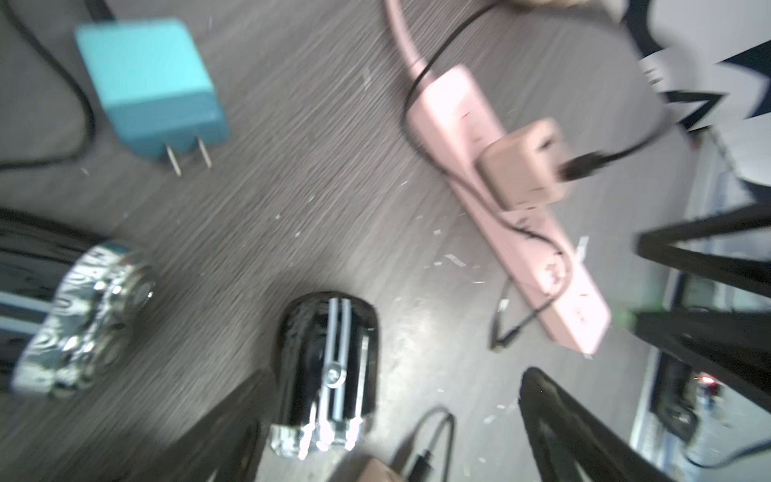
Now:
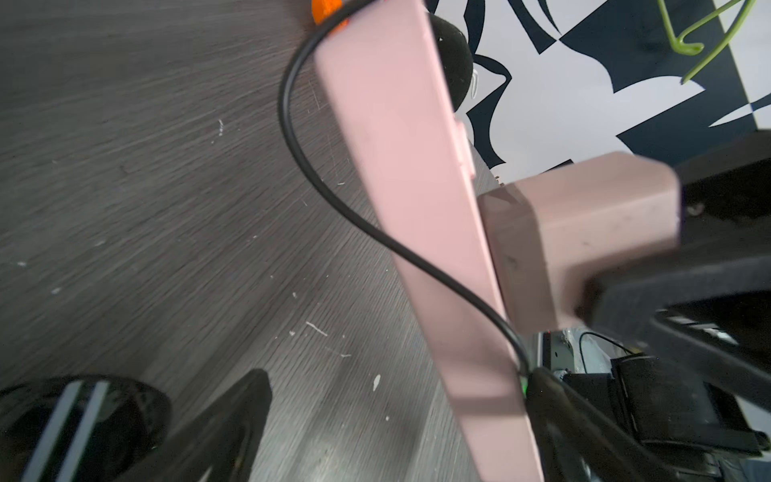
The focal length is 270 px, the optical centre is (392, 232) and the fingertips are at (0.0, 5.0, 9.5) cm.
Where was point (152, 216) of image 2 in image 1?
[336, 173]
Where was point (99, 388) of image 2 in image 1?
[345, 302]
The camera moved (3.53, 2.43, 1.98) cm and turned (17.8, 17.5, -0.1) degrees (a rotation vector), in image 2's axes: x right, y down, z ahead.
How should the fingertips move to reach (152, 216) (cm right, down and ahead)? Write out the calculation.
Same point in image 1: (336, 173)
Lens distortion: small
With the camera's turn undone = (336, 173) rotated by (-17.8, -17.5, 0.1) degrees = (243, 256)
Shift in x = 243 - 152 = 91 px
Pixels from centre = 243 - 392 = -149 px
Depth = (focal length × move right - pixels from centre × move ahead) / shift = (270 × 3.53 - (-149) × 1.98) / 91 = (953.1 - (-295.02)) / 91 = 1248.12 / 91 = 13.7 cm
Right of the camera = (x - centre x) × depth / focal length = (152 - 392) × 13.7 / 270 = -12.2 cm
Down from the camera = (y - centre y) × depth / focal length = (216 - 232) × 13.7 / 270 = -0.8 cm
From the fingertips = (right, down, depth) - fingertips = (-12.2, -0.8, 13.7) - (0.0, 5.0, 9.5) = (-12.2, -5.8, 4.2) cm
Between the fingers? no
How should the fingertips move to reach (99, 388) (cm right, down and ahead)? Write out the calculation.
Same point in image 1: (345, 302)
Lens distortion: small
With the camera's turn undone = (345, 302) rotated by (-17.8, -17.5, 0.1) degrees = (235, 419)
Shift in x = 235 - 99 = 136 px
Pixels from centre = 235 - 392 = -157 px
Depth = (focal length × move right - pixels from centre × move ahead) / shift = (270 × 3.53 - (-157) × 1.98) / 136 = (953.1 - (-310.86)) / 136 = 1263.96 / 136 = 9.3 cm
Right of the camera ≈ -10.1 cm
Down from the camera ≈ 5.0 cm
From the fingertips = (right, down, depth) - fingertips = (-10.1, 5.0, 9.3) - (0.0, 5.0, 9.5) = (-10.1, 0.0, -0.2) cm
Between the fingers? no
